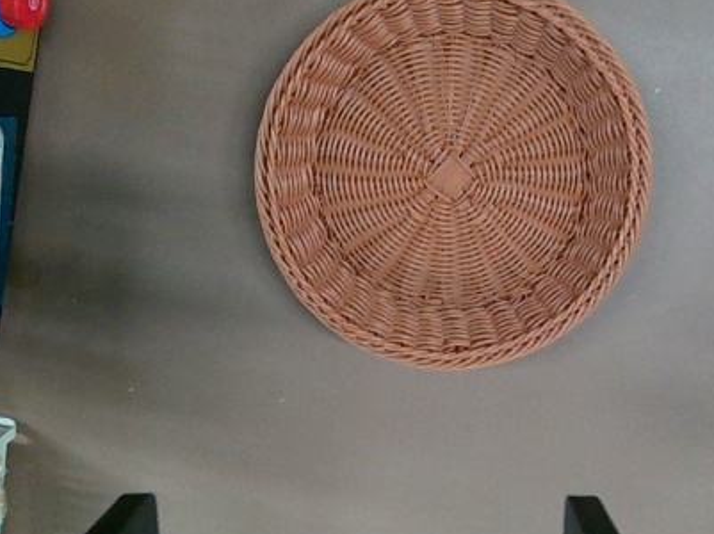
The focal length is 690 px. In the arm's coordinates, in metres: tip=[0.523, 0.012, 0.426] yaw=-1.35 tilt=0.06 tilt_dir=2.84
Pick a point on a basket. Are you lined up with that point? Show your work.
Basket: at (454, 155)
Going straight down, the gripper lands at: (414, 241)
Error right in the picture ≈ 0.033 m
Error up in the picture ≈ 0.068 m
Picture right, in the arm's axes = (cos(yaw), sin(yaw)) = (cos(-1.35), sin(-1.35)) = (0.219, -0.976)
Picture up, in the arm's axes = (-sin(yaw), cos(yaw)) = (0.976, 0.219)
Move = error right × picture right + error up × picture up = 0.033 × (0.219, -0.976) + 0.068 × (0.976, 0.219) = (0.074, -0.017) m
Target = tip + move = (0.523, 0.012) + (0.074, -0.017) = (0.597, -0.005) m
Length of the move = √(0.074² + (-0.017)²) = 0.076 m
Lined up (within 0.02 m)? 0.076 ≥ 0.02, so no
